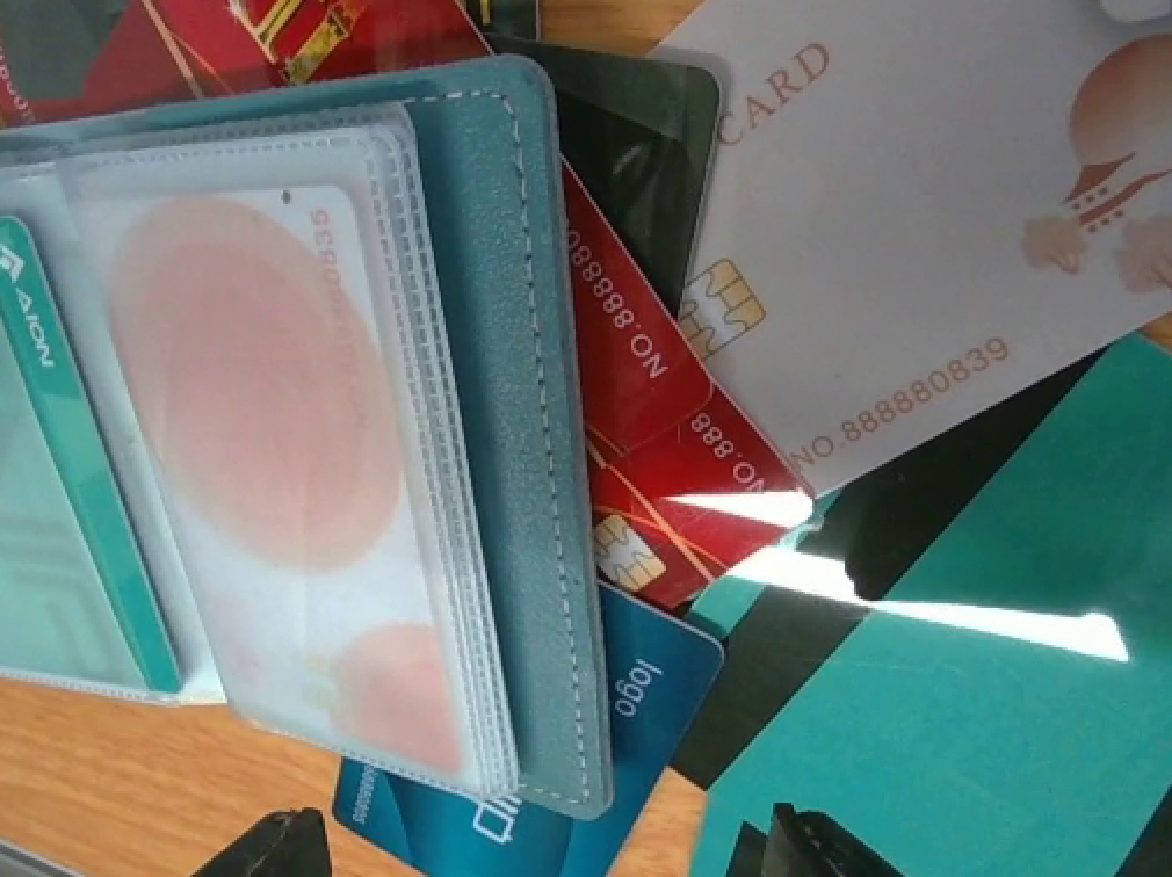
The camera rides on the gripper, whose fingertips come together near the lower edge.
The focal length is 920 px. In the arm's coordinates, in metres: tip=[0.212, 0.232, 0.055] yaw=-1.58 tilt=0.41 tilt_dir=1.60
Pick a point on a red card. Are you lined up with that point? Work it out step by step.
Red card: pixel (704, 495)
Going straight down, the gripper lands at: (668, 647)
Gap right in the image ≈ 0.003 m
Gap up in the image ≈ 0.024 m
Image right, in the arm's axes = (cos(yaw), sin(yaw)) = (cos(-1.58), sin(-1.58)) = (-0.009, -1.000)
Image up, in the arm's axes = (-sin(yaw), cos(yaw)) = (1.000, -0.009)
Move = gap right × image right + gap up × image up = 0.003 × (-0.009, -1.000) + 0.024 × (1.000, -0.009) = (0.024, -0.003) m
Goal = tip + move = (0.212, 0.232) + (0.024, -0.003) = (0.236, 0.229) m
Length of the move = √(0.024² + (-0.003)²) = 0.024 m
Lined up (within 0.02 m)? 0.024 ≥ 0.02, so no
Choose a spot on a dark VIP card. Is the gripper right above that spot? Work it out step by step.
Dark VIP card: pixel (637, 119)
Going straight down, the gripper lands at: (668, 647)
Gap right in the image ≈ -0.008 m
Gap up in the image ≈ 0.069 m
Image right, in the arm's axes = (cos(yaw), sin(yaw)) = (cos(-1.58), sin(-1.58)) = (-0.009, -1.000)
Image up, in the arm's axes = (-sin(yaw), cos(yaw)) = (1.000, -0.009)
Move = gap right × image right + gap up × image up = -0.008 × (-0.009, -1.000) + 0.069 × (1.000, -0.009) = (0.069, 0.007) m
Goal = tip + move = (0.212, 0.232) + (0.069, 0.007) = (0.281, 0.239) m
Length of the move = √(0.069² + 0.007²) = 0.069 m
Lined up (within 0.02 m)? 0.069 ≥ 0.02, so no
